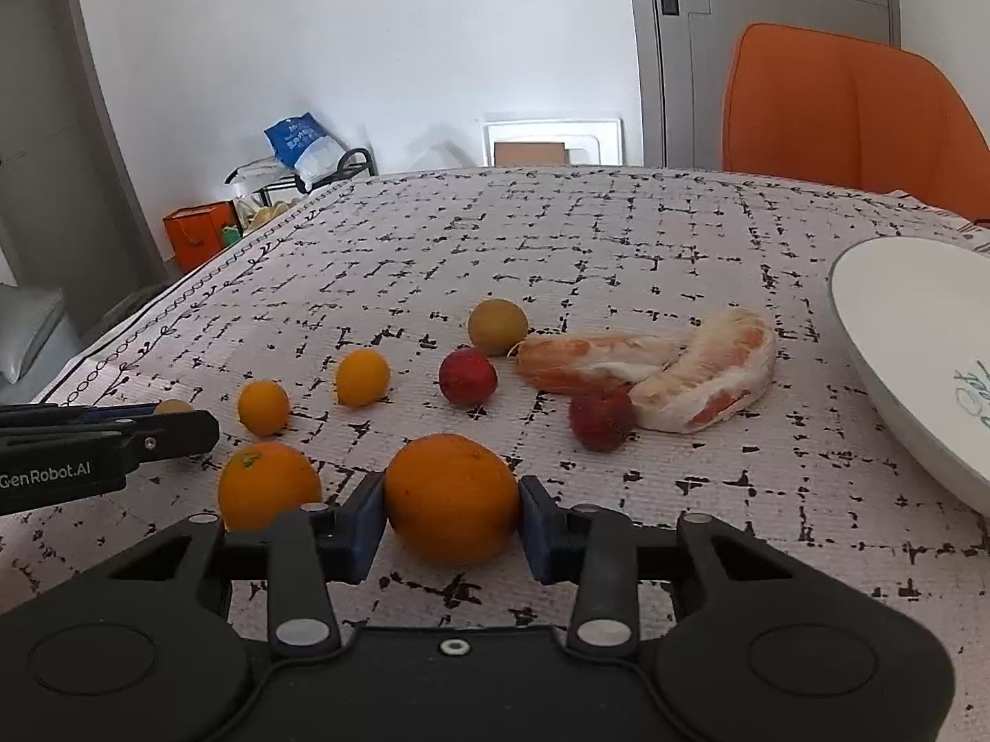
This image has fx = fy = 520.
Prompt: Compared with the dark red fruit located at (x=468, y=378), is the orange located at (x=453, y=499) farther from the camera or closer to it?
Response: Closer

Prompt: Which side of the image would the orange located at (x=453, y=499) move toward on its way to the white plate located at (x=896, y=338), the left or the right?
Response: Right

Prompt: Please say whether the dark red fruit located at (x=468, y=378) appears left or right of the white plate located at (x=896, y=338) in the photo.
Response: Left

